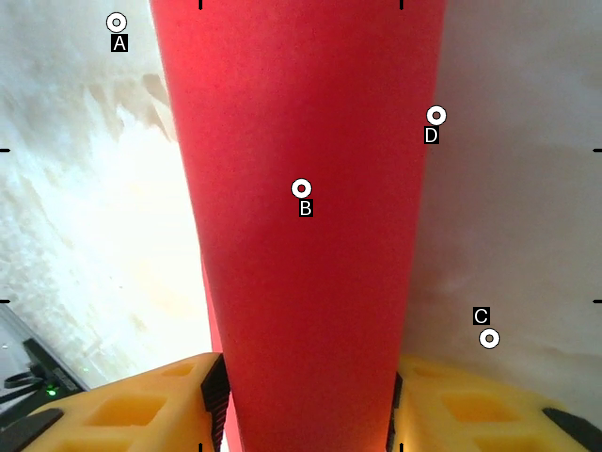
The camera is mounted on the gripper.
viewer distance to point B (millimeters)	54
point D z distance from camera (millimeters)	67
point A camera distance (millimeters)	111
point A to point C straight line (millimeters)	134
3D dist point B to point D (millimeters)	32
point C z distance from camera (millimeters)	78
